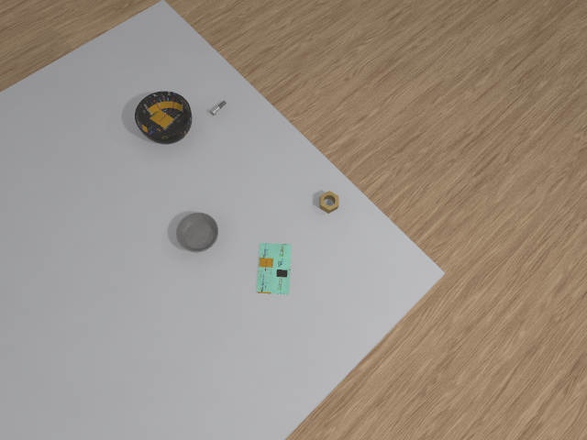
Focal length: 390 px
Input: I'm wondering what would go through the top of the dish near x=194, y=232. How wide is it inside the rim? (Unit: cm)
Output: 6.7 cm
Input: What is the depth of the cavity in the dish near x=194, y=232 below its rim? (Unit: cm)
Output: 1.8 cm
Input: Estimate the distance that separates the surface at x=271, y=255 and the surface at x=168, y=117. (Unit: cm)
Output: 33.1 cm
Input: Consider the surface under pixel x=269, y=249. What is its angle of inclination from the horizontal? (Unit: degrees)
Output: 0 deg
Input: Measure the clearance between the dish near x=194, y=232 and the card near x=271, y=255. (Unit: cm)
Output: 7.2 cm
